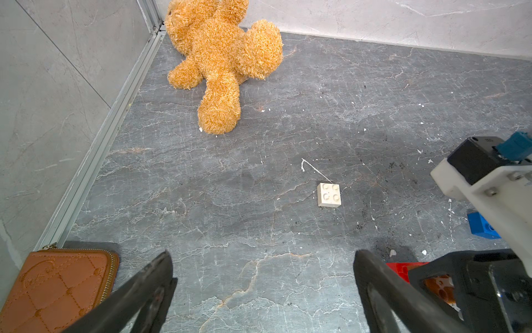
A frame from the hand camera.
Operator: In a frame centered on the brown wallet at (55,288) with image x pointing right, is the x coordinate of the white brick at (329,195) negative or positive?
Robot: positive
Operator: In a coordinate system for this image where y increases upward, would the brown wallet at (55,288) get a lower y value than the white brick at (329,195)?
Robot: yes
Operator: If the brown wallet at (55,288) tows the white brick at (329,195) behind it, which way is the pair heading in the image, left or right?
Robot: left
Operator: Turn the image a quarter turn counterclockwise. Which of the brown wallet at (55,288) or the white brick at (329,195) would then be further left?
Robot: the white brick
